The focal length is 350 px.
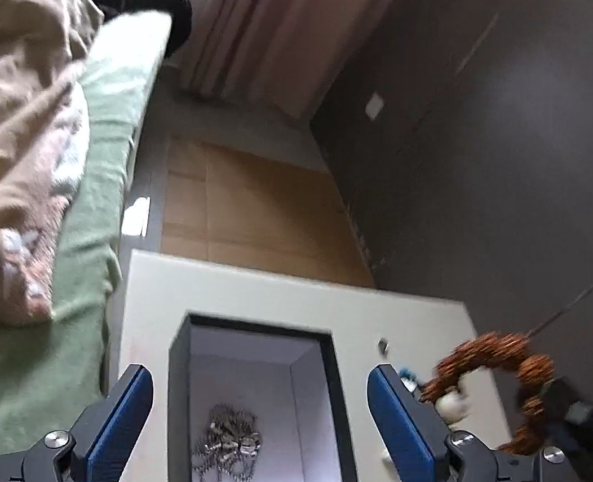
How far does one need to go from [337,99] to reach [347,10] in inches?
17.00

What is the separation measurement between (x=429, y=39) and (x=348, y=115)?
1.648 ft

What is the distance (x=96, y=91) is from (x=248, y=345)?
0.43 metres

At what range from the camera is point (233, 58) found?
130.8 cm

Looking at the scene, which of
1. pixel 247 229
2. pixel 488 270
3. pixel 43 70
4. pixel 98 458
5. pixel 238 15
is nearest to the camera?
pixel 98 458

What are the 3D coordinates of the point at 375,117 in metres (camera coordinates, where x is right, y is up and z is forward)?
(0.309, 0.477, 1.261)

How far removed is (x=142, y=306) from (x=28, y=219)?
120 mm

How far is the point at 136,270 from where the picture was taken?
255 mm

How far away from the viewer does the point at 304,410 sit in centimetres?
23.1

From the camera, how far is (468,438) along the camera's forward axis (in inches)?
2.88

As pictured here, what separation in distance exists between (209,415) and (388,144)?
1145mm

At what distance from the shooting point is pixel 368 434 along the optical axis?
256 mm

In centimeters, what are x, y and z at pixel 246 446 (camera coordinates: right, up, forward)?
(-3.1, -13.7, 20.2)

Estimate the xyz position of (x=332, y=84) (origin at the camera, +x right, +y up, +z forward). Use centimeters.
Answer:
(18.6, 75.6, 155.9)

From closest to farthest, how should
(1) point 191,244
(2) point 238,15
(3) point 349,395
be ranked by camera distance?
(3) point 349,395
(1) point 191,244
(2) point 238,15

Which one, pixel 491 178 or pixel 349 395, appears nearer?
pixel 349 395

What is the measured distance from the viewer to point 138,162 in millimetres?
995

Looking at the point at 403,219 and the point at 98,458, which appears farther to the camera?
the point at 403,219

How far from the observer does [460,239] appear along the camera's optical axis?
0.86 metres

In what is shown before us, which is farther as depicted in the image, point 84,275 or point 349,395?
point 349,395

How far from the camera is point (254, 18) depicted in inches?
46.64

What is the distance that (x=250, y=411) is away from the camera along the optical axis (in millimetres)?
222

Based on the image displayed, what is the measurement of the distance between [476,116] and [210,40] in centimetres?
102.0
